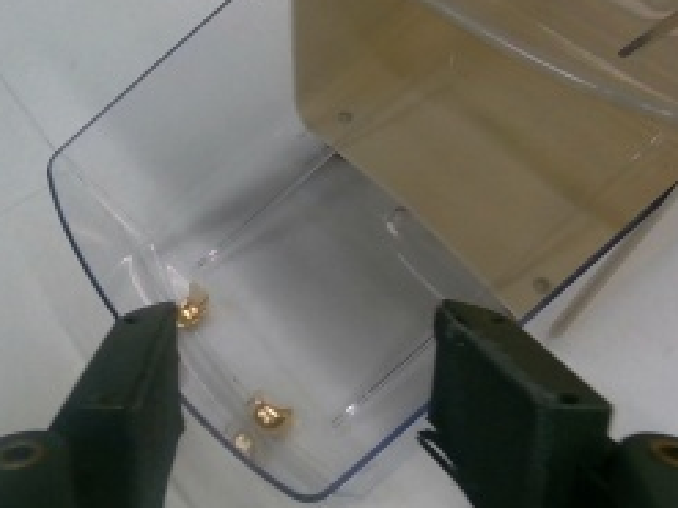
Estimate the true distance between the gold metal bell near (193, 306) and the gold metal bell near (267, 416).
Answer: Roughly 1.9 inches
